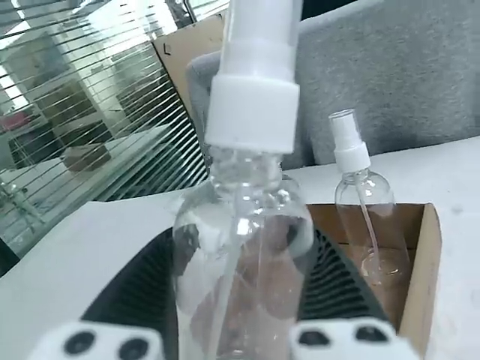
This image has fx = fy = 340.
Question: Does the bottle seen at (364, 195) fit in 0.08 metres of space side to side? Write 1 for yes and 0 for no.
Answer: 1

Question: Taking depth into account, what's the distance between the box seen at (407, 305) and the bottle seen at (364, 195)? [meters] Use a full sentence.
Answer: The Euclidean distance from the box seen at (407, 305) to the bottle seen at (364, 195) measures 0.08 metres.

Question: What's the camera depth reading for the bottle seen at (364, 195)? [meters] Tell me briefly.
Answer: The bottle seen at (364, 195) sits 0.24 metres from the camera.

